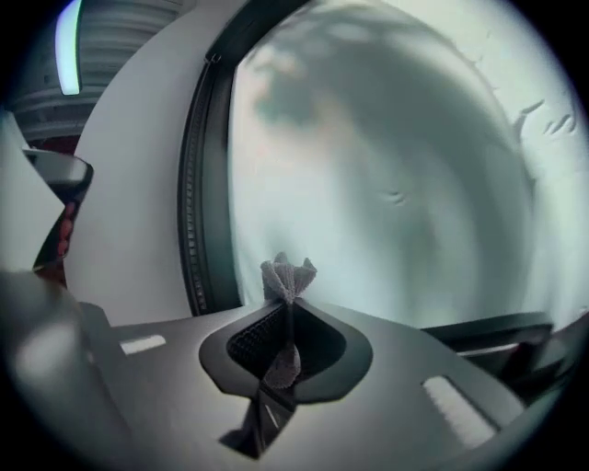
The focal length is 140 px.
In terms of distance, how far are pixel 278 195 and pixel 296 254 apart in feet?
0.276

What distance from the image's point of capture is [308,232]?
0.568 ft

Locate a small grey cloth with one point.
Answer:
(288, 276)

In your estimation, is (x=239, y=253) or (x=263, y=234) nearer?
(x=263, y=234)

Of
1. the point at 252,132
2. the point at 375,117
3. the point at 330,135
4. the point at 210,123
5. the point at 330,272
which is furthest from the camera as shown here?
the point at 210,123

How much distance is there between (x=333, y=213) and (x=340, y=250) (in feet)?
0.139

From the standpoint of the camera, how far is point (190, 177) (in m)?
0.228

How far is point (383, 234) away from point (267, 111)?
255 mm

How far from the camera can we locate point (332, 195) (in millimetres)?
140

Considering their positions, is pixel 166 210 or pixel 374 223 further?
pixel 166 210

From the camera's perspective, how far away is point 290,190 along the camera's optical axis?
0.171 m

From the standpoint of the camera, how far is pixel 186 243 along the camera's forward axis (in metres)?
0.249

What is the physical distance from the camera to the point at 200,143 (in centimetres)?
23.5

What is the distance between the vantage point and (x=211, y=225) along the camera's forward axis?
0.880ft

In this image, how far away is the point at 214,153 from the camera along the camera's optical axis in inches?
10.49

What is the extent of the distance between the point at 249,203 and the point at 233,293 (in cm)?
22.4

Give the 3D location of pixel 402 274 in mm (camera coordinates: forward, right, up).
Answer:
(112, 105, -39)

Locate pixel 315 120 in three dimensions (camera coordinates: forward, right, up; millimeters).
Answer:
(139, 25, 135)
